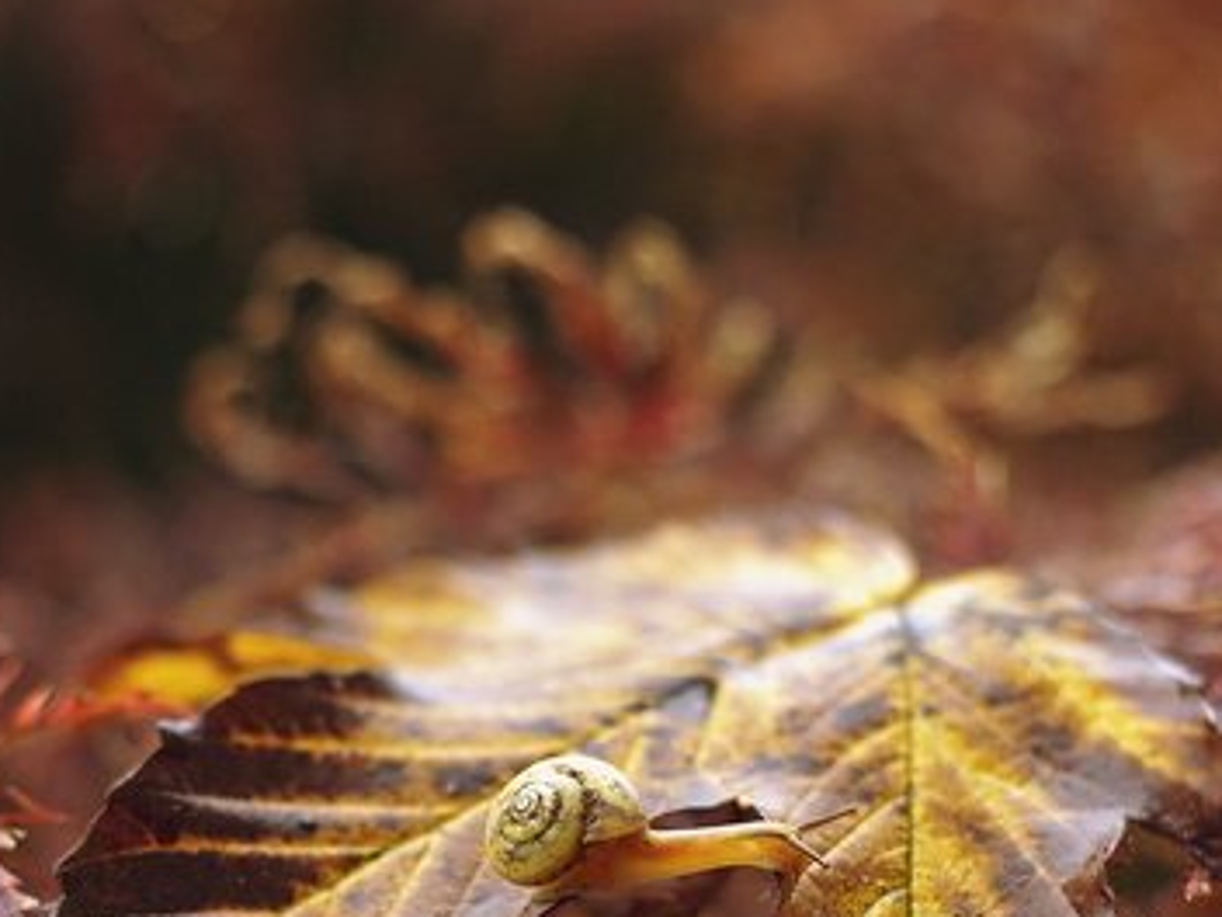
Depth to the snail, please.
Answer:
Roughly 23.1 cm.
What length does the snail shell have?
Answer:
Roughly 1.4 cm.
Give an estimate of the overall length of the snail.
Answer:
Roughly 2.9 cm.
